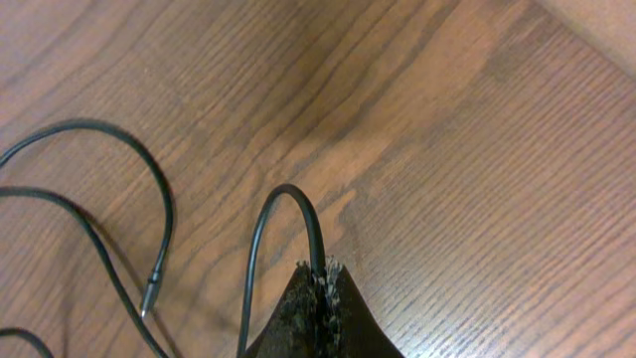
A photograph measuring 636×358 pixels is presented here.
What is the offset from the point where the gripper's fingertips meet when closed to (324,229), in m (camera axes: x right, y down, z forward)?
(0.006, -0.003, 0.105)

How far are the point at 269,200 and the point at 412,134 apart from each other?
97 mm

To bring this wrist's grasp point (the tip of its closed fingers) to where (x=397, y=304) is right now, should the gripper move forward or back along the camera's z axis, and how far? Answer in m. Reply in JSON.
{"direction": "forward", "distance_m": 0.096}

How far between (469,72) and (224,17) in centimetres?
16.2

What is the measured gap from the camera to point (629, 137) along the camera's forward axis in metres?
0.177

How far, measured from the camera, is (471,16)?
19.2 cm

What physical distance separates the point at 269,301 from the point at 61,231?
159 mm

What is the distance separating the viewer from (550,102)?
7.24 inches

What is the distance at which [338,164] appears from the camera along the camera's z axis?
200mm

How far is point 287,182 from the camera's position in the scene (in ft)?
0.671

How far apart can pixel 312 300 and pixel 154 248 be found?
18.0 cm

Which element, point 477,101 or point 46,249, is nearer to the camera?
point 477,101

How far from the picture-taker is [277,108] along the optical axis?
0.681 feet

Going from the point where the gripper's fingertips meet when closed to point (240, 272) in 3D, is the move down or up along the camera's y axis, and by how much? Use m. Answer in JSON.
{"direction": "down", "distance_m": 0.026}

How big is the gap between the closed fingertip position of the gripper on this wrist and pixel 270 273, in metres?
0.115

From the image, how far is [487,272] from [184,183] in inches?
7.70

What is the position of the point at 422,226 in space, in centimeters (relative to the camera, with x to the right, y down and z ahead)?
(6.4, 2.9, 19.1)

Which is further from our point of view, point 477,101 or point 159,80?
point 159,80

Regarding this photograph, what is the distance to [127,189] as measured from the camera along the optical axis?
22.0cm

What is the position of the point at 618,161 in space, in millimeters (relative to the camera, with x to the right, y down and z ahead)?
(169, -9, 177)

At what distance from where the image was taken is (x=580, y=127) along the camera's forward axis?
0.593ft

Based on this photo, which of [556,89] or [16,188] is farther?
[16,188]

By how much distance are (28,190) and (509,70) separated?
33.3 cm

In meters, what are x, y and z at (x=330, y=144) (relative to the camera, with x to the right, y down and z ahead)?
(0.010, -0.020, 0.202)

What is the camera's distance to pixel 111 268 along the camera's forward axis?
21.9cm
